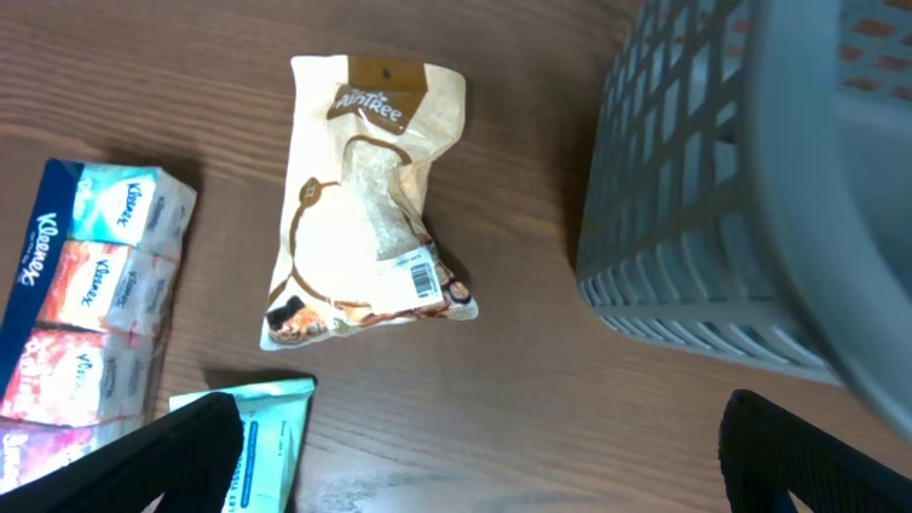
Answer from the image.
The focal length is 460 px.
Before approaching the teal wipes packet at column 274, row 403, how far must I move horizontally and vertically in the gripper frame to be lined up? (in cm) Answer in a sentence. The sideways and vertical offset from the gripper's axis to the teal wipes packet at column 274, row 403 is 12.3 cm left and 15.2 cm down.
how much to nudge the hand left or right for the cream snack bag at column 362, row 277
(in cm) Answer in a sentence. To line the gripper up with the cream snack bag at column 362, row 277, it needs to move 6.7 cm left.
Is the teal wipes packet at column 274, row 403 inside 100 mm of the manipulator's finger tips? no
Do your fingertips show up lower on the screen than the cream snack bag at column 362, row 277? Yes.
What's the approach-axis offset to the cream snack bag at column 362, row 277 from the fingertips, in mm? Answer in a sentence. Along the gripper's pointing direction, the cream snack bag at column 362, row 277 lies ahead of the fingertips by 213 mm.
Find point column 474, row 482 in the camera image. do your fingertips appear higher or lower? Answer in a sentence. In the camera image, the fingertips appear higher than point column 474, row 482.
